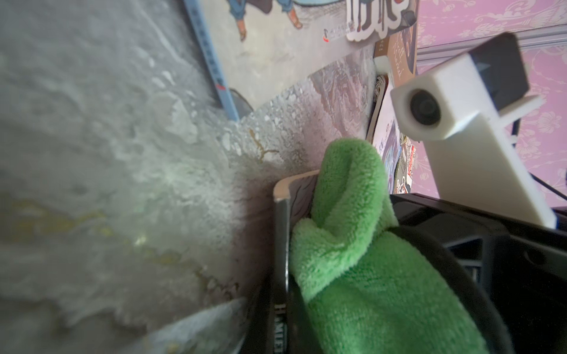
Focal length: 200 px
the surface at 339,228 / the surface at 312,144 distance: 5.3 centimetres.
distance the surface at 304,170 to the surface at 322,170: 1.5 centimetres.
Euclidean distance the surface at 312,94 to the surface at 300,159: 3.6 centimetres.
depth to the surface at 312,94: 11.3 centimetres.
